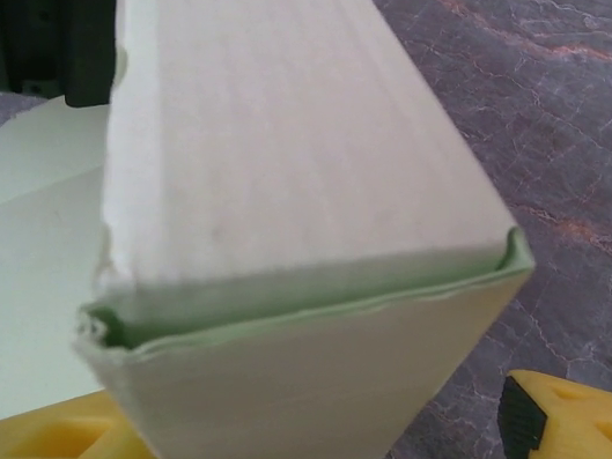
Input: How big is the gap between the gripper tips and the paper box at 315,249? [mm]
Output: Approximately 61mm.
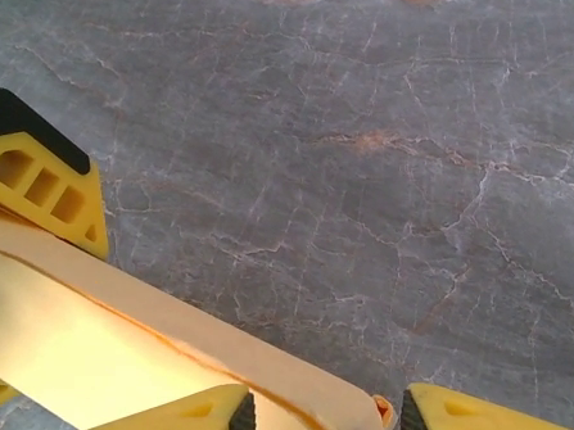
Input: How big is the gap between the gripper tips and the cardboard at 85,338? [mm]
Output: Approximately 77mm.
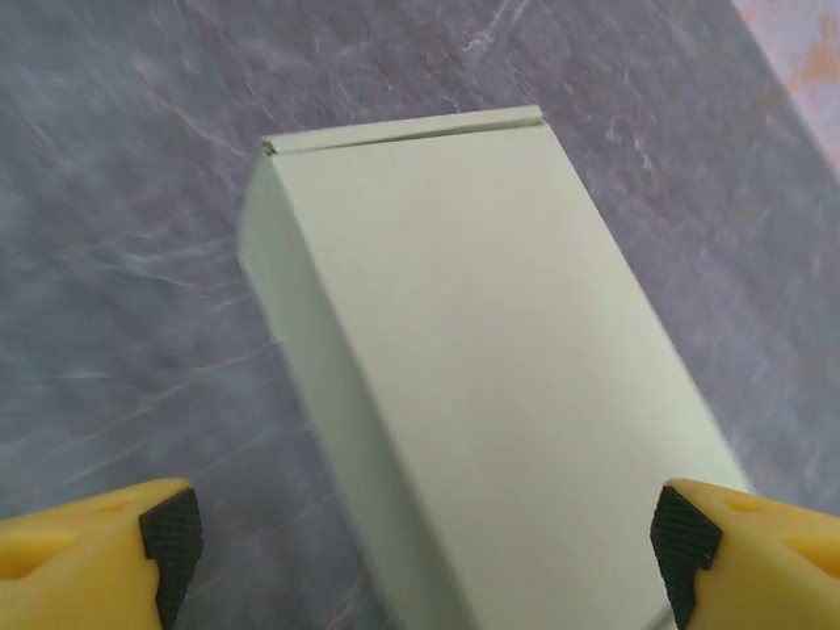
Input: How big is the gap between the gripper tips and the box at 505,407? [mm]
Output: Approximately 39mm.
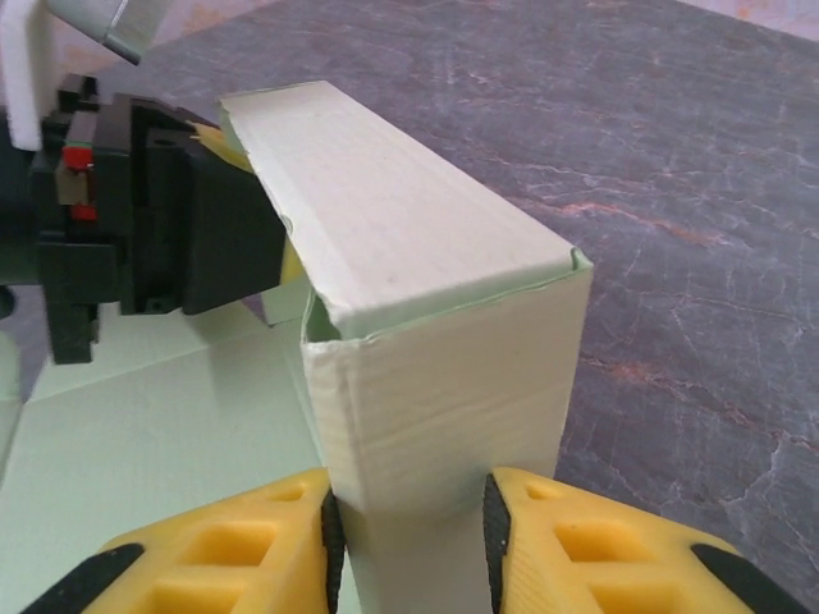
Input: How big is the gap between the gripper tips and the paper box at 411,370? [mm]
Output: Approximately 34mm.
